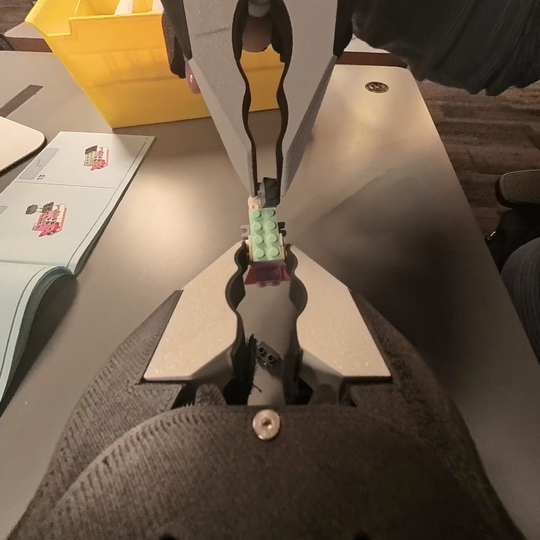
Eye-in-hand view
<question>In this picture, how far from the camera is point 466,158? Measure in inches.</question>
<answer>The estimated depth of point 466,158 from the camera is 52.2 inches.</answer>
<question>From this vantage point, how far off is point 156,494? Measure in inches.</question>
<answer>Point 156,494 is at a depth of 1.6 inches.</answer>
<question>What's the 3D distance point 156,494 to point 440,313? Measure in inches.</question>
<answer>The real-world distance between point 156,494 and point 440,313 is approximately 8.0 inches.</answer>
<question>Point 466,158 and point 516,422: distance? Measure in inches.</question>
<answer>Straight-line distance, point 466,158 to point 516,422: 67.8 inches.</answer>
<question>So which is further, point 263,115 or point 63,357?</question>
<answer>Between point 63,357 and point 263,115, the one that lies farther from the camera is point 263,115.</answer>
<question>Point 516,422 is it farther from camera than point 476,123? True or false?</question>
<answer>false</answer>
